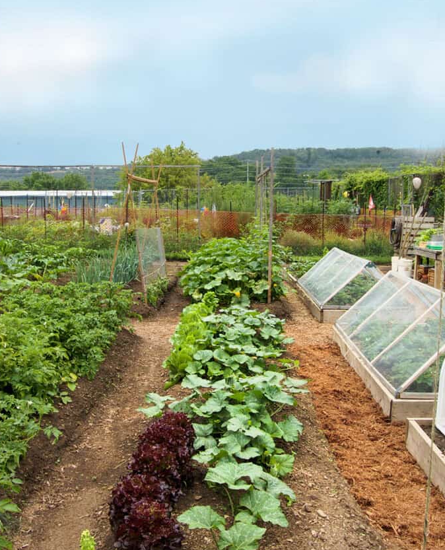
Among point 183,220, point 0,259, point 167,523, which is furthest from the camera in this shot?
point 183,220

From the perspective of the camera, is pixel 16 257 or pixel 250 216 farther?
pixel 250 216

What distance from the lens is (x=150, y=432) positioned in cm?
326

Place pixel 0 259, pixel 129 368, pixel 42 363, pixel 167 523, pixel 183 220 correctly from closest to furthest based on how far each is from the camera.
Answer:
1. pixel 167 523
2. pixel 42 363
3. pixel 129 368
4. pixel 0 259
5. pixel 183 220

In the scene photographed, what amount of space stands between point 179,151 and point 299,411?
91.9 feet

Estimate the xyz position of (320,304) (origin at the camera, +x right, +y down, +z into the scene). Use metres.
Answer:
(1.41, 0.42, 8.06)

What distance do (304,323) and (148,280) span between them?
2.62 metres

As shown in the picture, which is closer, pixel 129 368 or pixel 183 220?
pixel 129 368

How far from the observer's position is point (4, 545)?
214 cm

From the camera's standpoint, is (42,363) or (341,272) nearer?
(42,363)

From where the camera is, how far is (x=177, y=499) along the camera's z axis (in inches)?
111

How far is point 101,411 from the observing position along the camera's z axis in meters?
4.35

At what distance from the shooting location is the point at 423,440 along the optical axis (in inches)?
141

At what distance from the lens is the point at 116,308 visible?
20.3 feet

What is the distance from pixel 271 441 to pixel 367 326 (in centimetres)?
278

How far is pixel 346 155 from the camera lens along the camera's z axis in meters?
3.96

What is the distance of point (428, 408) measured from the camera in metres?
4.22

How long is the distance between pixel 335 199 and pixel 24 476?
2576 centimetres

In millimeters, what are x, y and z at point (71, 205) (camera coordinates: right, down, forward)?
(-10921, -5019, 40406)

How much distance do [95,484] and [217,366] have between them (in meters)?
1.48

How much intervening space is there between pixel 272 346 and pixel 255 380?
1.80 meters

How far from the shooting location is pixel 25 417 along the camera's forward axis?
324cm

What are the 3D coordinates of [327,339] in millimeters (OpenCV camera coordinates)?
(1273, 779, 6841)
